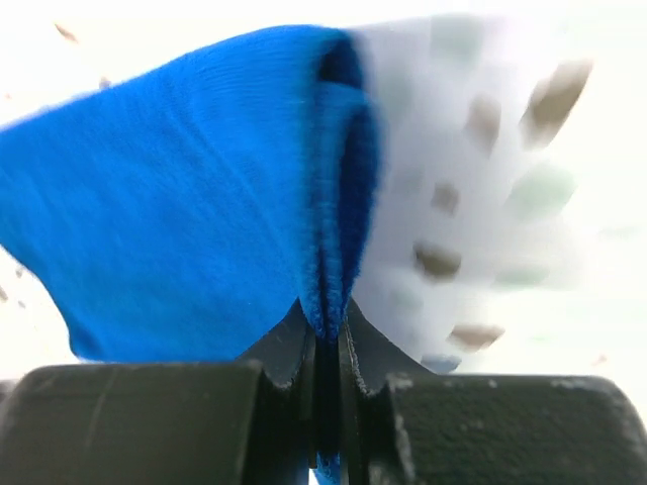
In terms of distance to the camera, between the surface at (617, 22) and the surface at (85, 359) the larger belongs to the surface at (85, 359).
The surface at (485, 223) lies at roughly 142 millimetres from the camera.
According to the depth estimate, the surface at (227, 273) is 185 millimetres from the camera.
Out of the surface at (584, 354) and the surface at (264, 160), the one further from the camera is the surface at (584, 354).
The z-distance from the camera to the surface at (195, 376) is 33 millimetres.
